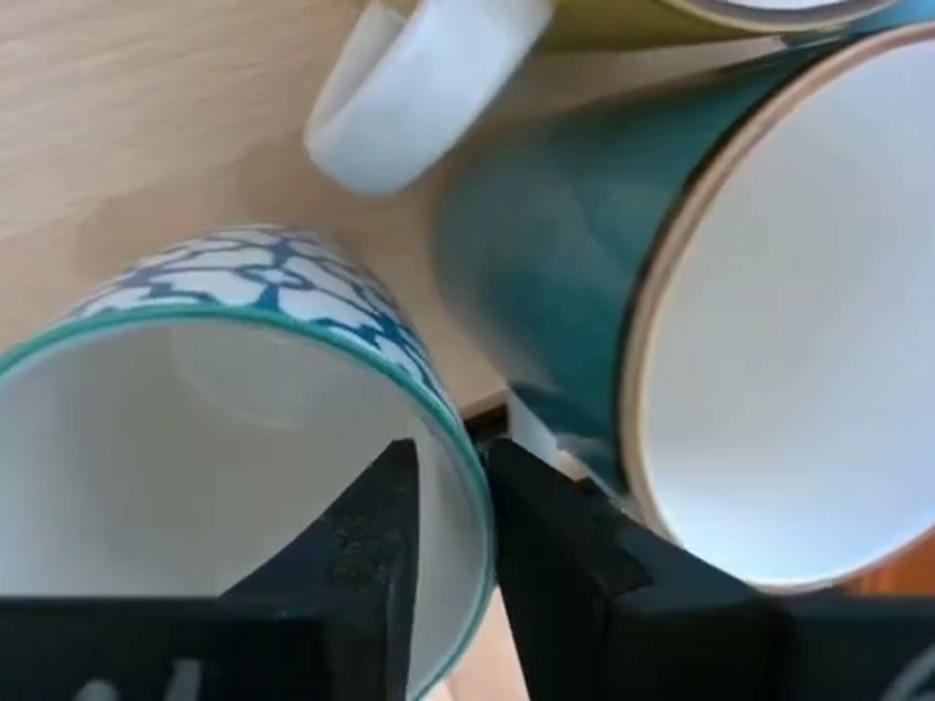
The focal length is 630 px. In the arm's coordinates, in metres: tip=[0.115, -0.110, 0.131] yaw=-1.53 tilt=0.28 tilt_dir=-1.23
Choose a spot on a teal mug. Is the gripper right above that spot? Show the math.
Teal mug: pixel (715, 293)
Where the gripper would land: (350, 330)
Offset right in the picture ≈ 0.034 m
Offset up in the picture ≈ 0.031 m
Picture right, in the arm's axes = (cos(yaw), sin(yaw)) = (cos(-1.53), sin(-1.53)) = (0.041, -0.999)
Picture up, in the arm's axes = (-sin(yaw), cos(yaw)) = (0.999, 0.041)
Move = offset right · picture right + offset up · picture up = 0.034 · (0.041, -0.999) + 0.031 · (0.999, 0.041) = (0.032, -0.033) m
New position = tip + move = (0.115, -0.110) + (0.032, -0.033) = (0.147, -0.143) m
Length of the move = √(0.032² + (-0.033)²) = 0.046 m
Lined up (within 0.02 m)? 0.046 ≥ 0.02, so no
